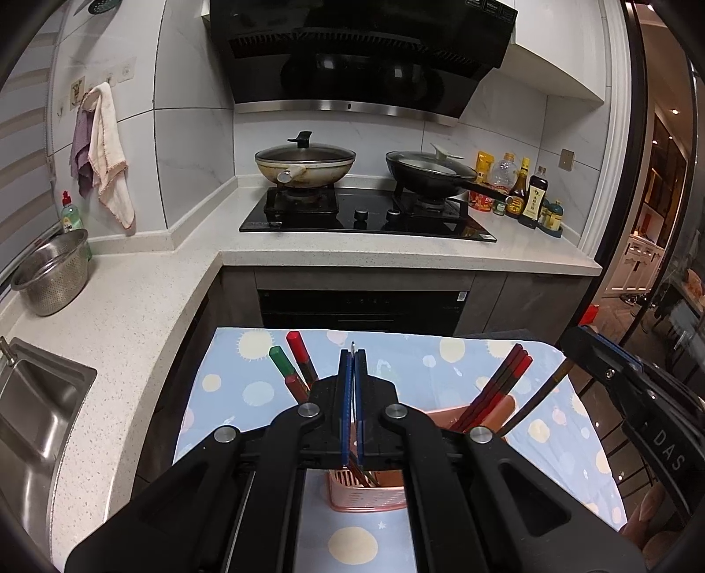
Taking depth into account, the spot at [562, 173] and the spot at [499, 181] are 33.5cm apart.
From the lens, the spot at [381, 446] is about 6.8cm away.
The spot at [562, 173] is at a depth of 89.1cm.
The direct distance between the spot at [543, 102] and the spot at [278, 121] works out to 128.0cm.
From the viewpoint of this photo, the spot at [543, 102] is 86.8cm away.
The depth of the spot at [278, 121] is 91.3cm.
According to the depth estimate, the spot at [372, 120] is 94.6cm from the camera.
